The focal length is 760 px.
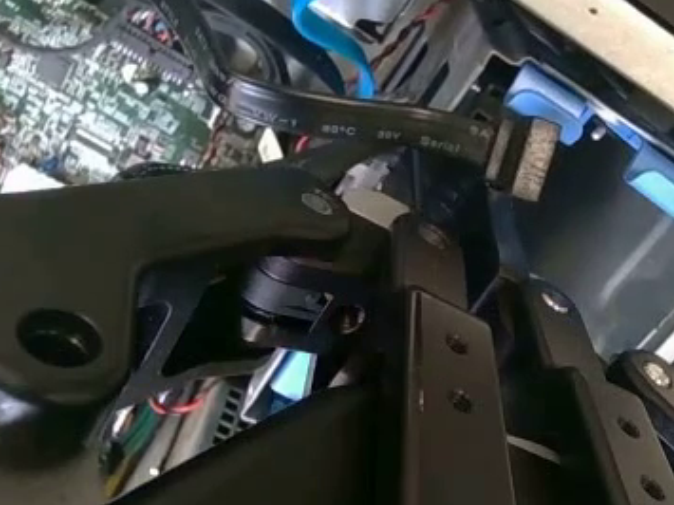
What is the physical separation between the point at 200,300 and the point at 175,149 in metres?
0.208

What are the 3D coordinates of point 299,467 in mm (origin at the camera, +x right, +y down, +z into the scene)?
(-4, 22, 77)

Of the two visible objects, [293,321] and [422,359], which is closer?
[422,359]

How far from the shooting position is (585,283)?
0.689 feet

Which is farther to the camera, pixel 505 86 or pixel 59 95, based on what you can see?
pixel 59 95

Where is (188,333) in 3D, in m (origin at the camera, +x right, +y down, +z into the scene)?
(-0.020, 0.011, 0.107)

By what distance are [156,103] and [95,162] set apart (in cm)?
3.7

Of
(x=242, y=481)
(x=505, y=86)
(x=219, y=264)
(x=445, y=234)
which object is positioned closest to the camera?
(x=242, y=481)

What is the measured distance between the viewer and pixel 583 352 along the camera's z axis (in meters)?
0.114

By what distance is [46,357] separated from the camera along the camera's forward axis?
0.241 feet

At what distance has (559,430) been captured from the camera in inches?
3.80

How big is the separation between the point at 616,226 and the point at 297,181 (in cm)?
12.5

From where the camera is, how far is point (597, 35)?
5.06 inches

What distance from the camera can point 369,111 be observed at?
12.2 centimetres

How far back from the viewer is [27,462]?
7.2 centimetres

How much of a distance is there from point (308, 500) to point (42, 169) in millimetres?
273

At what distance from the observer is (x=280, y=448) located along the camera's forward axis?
0.256ft
